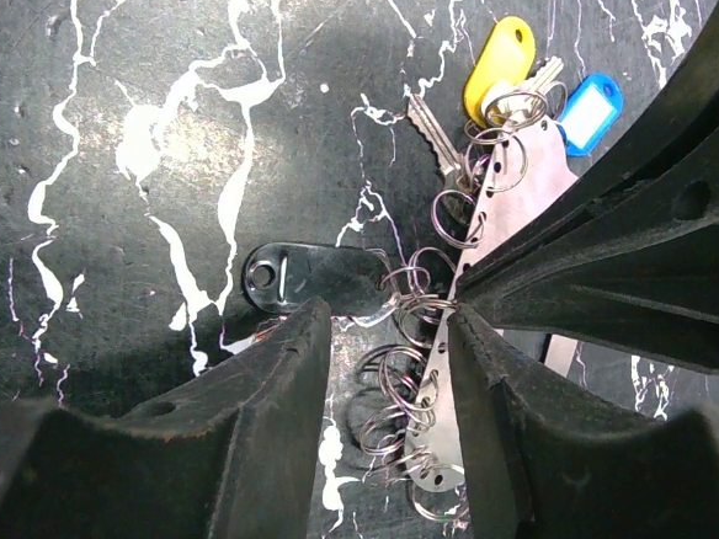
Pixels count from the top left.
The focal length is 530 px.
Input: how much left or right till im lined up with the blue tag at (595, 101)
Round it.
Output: 9 centimetres right.
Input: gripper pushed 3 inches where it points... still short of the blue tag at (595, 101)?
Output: yes
